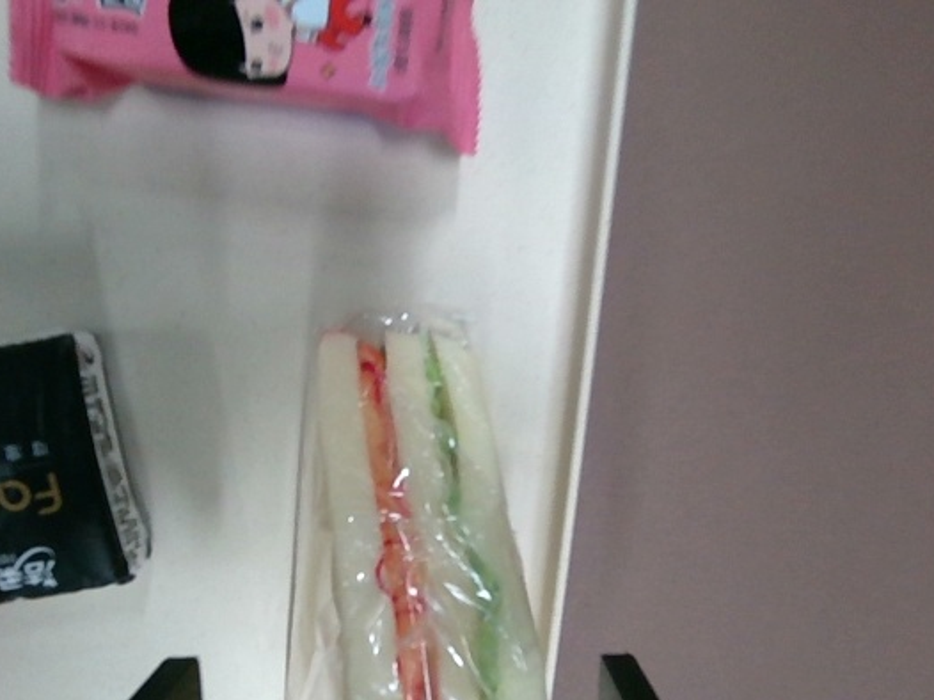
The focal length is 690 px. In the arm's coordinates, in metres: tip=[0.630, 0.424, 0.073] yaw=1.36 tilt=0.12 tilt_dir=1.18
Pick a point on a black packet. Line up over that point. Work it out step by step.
Black packet: pixel (16, 469)
Spot straight below the gripper: (406, 660)
Gap right in the image ≈ -0.102 m
Gap up in the image ≈ 0.040 m
Image right, in the arm's axes = (cos(yaw), sin(yaw)) = (cos(1.36), sin(1.36)) = (0.209, 0.978)
Image up, in the arm's axes = (-sin(yaw), cos(yaw)) = (-0.978, 0.209)
Move = gap right * image right + gap up * image up = -0.102 * (0.209, 0.978) + 0.040 * (-0.978, 0.209) = (-0.060, -0.091) m
Target = tip + move = (0.630, 0.424) + (-0.060, -0.091) = (0.570, 0.333) m
Distance to move = sqrt((-0.060)^2 + (-0.091)^2) = 0.109 m
Lined up to begin with (within 0.02 m)? 0.109 >= 0.02, so no
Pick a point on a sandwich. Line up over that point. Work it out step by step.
Sandwich: pixel (414, 622)
Spot straight below the gripper: (406, 660)
Gap right in the image ≈ 0.002 m
Gap up in the image ≈ 0.006 m
Image right, in the arm's axes = (cos(yaw), sin(yaw)) = (cos(1.36), sin(1.36)) = (0.209, 0.978)
Image up, in the arm's axes = (-sin(yaw), cos(yaw)) = (-0.978, 0.209)
Move = gap right * image right + gap up * image up = 0.002 * (0.209, 0.978) + 0.006 * (-0.978, 0.209) = (-0.005, 0.003) m
Target = tip + move = (0.630, 0.424) + (-0.005, 0.003) = (0.625, 0.427) m
Distance to move = sqrt((-0.005)^2 + 0.003^2) = 0.006 m
Lined up to begin with (within 0.02 m)? 0.006 < 0.02, so yes
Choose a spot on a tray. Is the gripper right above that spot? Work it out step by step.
Tray: pixel (247, 267)
Spot straight below the gripper: (406, 660)
Gap right in the image ≈ -0.043 m
Gap up in the image ≈ 0.094 m
Image right, in the arm's axes = (cos(yaw), sin(yaw)) = (cos(1.36), sin(1.36)) = (0.209, 0.978)
Image up, in the arm's axes = (-sin(yaw), cos(yaw)) = (-0.978, 0.209)
Move = gap right * image right + gap up * image up = -0.043 * (0.209, 0.978) + 0.094 * (-0.978, 0.209) = (-0.101, -0.022) m
Target = tip + move = (0.630, 0.424) + (-0.101, -0.022) = (0.529, 0.402) m
Distance to move = sqrt((-0.101)^2 + (-0.022)^2) = 0.103 m
Lined up (within 0.02 m)? 0.103 >= 0.02, so no
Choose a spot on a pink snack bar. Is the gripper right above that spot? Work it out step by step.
Pink snack bar: pixel (254, 52)
Spot straight below the gripper: (406, 660)
Gap right in the image ≈ -0.032 m
Gap up in the image ≈ 0.143 m
Image right, in the arm's axes = (cos(yaw), sin(yaw)) = (cos(1.36), sin(1.36)) = (0.209, 0.978)
Image up, in the arm's axes = (-sin(yaw), cos(yaw)) = (-0.978, 0.209)
Move = gap right * image right + gap up * image up = -0.032 * (0.209, 0.978) + 0.143 * (-0.978, 0.209) = (-0.147, -0.001) m
Target = tip + move = (0.630, 0.424) + (-0.147, -0.001) = (0.483, 0.423) m
Distance to move = sqrt((-0.147)^2 + (-0.001)^2) = 0.147 m
Lined up (within 0.02 m)? 0.147 >= 0.02, so no
